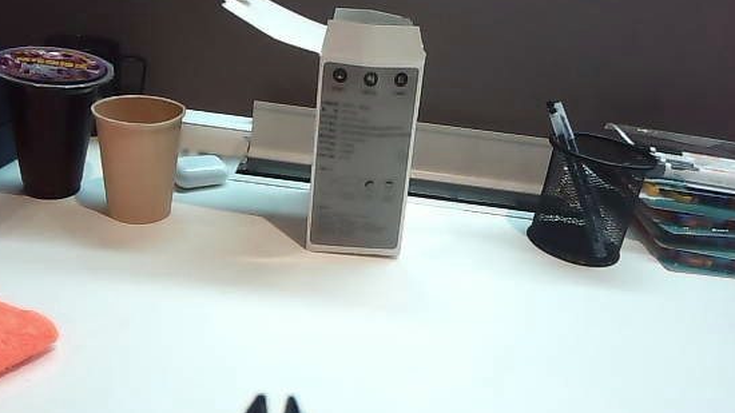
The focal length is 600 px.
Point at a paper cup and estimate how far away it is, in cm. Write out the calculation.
Location: (138, 157)
Edge pixels: (138, 95), (138, 223)
Size in pixels = 223 - 95 = 128 px
Physical size: about 11.1 cm
Distance = focal length * physical size / size in pixels = 600 * 11.1 / 128 = 52.0 cm
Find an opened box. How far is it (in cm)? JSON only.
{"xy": [361, 134], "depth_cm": 46.6}
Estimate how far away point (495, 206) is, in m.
0.644
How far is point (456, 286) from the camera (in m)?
0.483
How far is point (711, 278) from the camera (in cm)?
55.0
